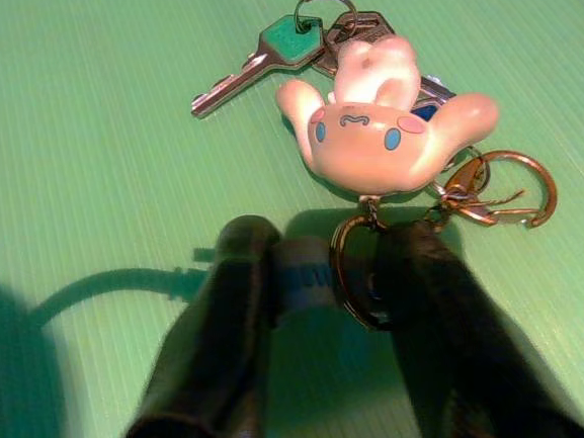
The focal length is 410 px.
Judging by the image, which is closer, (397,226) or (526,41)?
(397,226)

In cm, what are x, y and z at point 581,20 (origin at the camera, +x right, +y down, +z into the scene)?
(9.1, -6.3, 12.7)

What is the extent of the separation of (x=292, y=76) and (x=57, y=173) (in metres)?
0.081

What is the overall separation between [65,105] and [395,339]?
12.9 cm

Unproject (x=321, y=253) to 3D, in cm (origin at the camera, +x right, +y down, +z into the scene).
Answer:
(0.7, 0.8, 10.0)

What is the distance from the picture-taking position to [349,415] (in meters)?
0.089

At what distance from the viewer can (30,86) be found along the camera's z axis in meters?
0.144

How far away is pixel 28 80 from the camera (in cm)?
14.5

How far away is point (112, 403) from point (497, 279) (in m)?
0.100

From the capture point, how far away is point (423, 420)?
0.249 feet

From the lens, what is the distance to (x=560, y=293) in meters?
0.099

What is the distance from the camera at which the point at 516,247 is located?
104 millimetres

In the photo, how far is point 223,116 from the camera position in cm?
12.9

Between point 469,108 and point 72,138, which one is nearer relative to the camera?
point 469,108

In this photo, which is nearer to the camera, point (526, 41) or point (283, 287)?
point (283, 287)

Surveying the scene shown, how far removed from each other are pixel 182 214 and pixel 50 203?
43mm

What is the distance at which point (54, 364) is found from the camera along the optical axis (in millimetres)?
105

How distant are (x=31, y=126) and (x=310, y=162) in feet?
0.323

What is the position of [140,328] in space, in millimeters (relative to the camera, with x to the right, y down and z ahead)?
(-39, 28, 106)

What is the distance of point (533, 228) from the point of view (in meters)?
0.104

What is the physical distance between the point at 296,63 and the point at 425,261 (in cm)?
7.6
